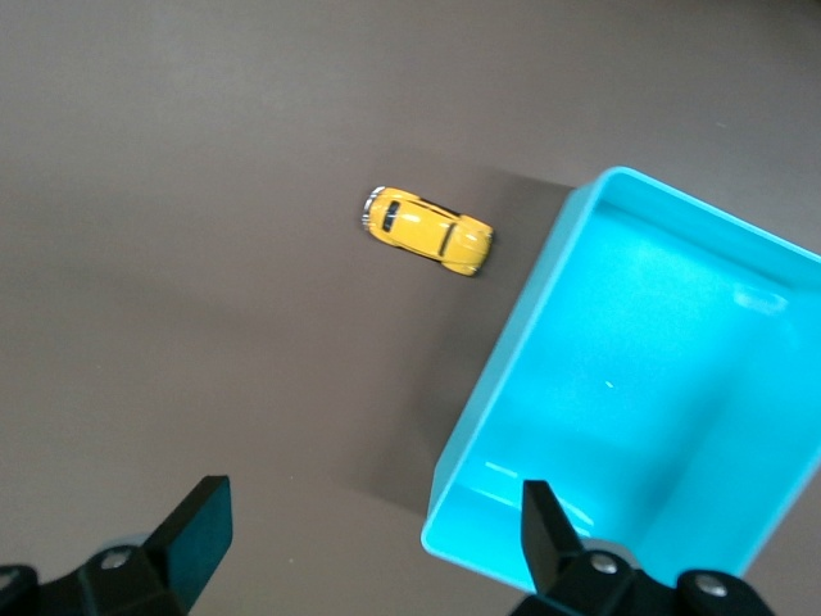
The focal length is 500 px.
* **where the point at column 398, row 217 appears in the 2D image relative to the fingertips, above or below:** above
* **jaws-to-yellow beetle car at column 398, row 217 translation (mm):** right: 1 / up: 107 / forward: 262
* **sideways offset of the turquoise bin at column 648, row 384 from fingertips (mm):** right: 233
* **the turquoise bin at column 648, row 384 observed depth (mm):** 462
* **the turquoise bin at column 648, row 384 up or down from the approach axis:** down
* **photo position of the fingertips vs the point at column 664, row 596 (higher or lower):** higher
